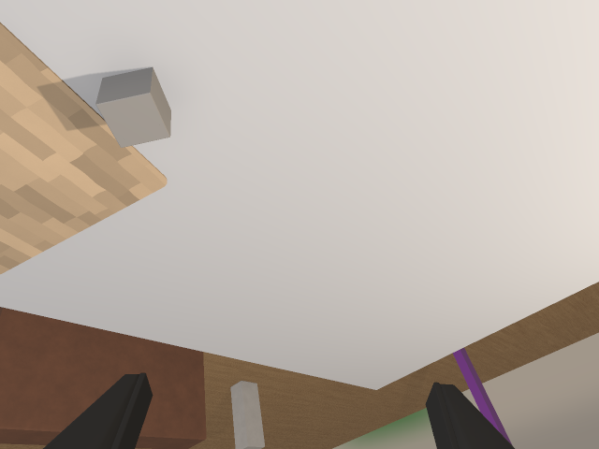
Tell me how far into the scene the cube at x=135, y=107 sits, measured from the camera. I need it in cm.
Somewhere near 26.8 centimetres.

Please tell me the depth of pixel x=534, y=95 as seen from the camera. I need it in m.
I'd estimate 0.374 metres.

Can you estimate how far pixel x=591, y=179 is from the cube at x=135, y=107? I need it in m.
~0.515 metres

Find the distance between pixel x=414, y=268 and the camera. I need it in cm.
56.3 centimetres.

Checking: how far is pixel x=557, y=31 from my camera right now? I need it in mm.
329 millimetres, roughly.

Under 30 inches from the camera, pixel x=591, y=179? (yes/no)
yes

